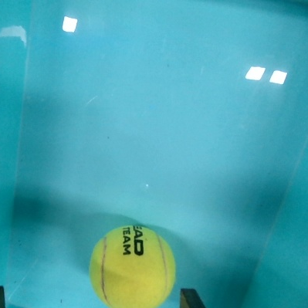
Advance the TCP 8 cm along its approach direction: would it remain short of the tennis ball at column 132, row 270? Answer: No.
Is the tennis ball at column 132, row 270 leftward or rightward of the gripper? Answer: right
